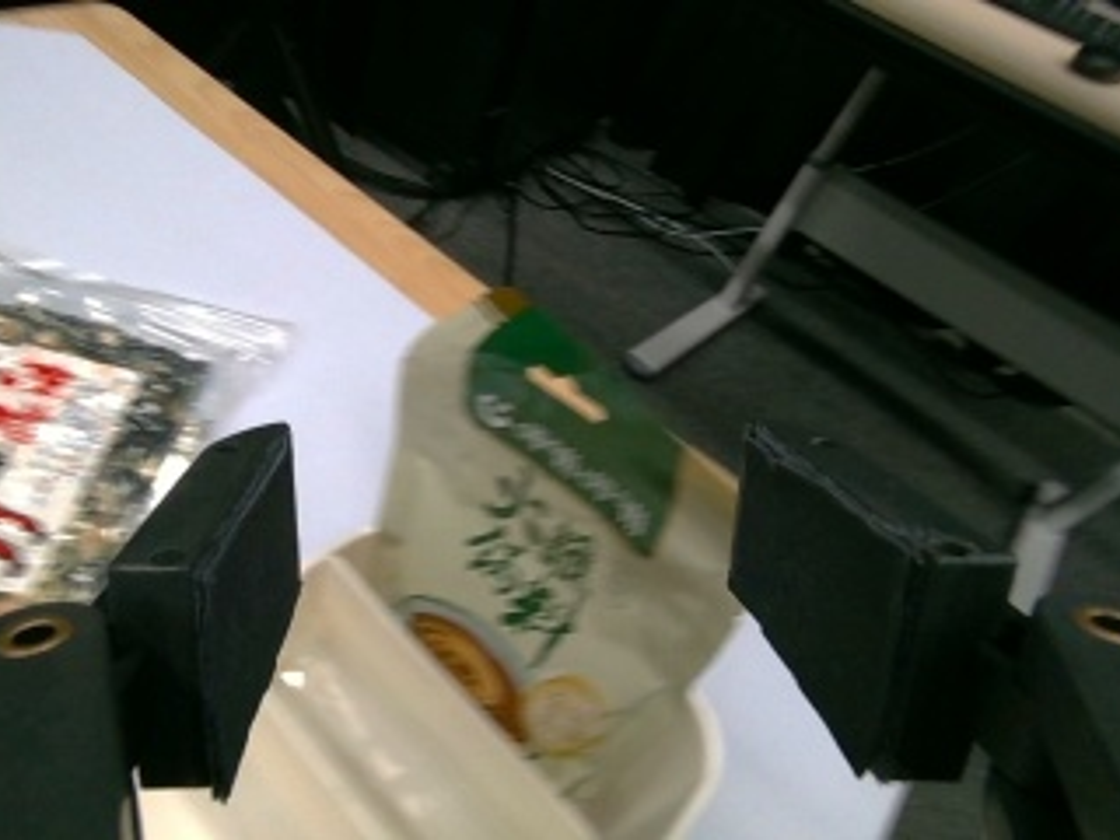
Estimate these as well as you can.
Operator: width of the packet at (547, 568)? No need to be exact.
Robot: ~124 millimeters
